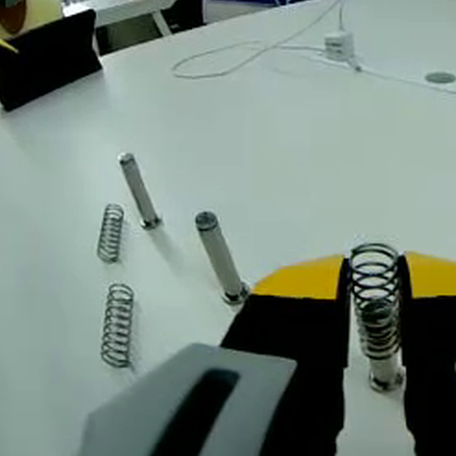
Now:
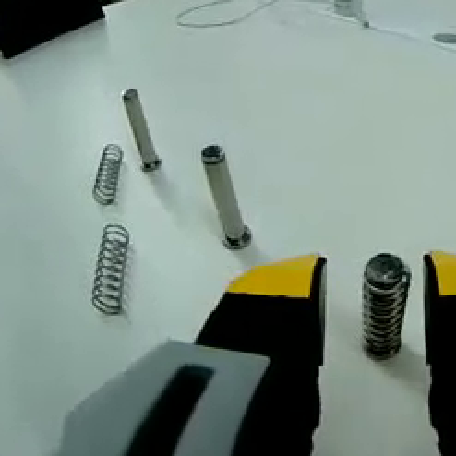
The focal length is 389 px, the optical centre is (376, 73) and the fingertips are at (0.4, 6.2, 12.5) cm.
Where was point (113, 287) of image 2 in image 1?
[121, 342]
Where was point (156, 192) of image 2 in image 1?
[157, 250]
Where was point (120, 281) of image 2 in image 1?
[127, 337]
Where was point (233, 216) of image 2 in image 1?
[231, 276]
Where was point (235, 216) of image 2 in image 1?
[233, 276]
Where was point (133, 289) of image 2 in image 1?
[139, 343]
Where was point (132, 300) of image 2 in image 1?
[138, 354]
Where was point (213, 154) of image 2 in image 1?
[206, 220]
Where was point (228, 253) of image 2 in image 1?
[228, 308]
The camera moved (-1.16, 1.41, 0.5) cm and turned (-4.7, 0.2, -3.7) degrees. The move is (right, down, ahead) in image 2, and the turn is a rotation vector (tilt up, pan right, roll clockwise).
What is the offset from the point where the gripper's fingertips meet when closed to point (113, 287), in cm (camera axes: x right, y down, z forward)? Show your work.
In image 1: (121, 342)
Lens distortion: too large to triangulate
Depth by eye ≈ 13.9 cm
Right of the camera ≈ -13.1 cm
Down from the camera ≈ 10.7 cm
From the fingertips = (right, down, depth) - fingertips = (-13.1, 10.7, 13.9) - (0.4, 6.2, 12.5) = (-13.5, 4.5, 1.4) cm
Would the fingertips close on that exact spot? no
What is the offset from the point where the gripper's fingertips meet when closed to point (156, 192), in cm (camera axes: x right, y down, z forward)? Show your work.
In image 1: (157, 250)
Lens distortion: too large to triangulate
Depth by eye ≈ 21.2 cm
Right of the camera ≈ -14.1 cm
Down from the camera ≈ 7.7 cm
From the fingertips = (right, down, depth) - fingertips = (-14.1, 7.7, 21.2) - (0.4, 6.2, 12.5) = (-14.5, 1.5, 8.7) cm
Would the fingertips close on that exact spot? no
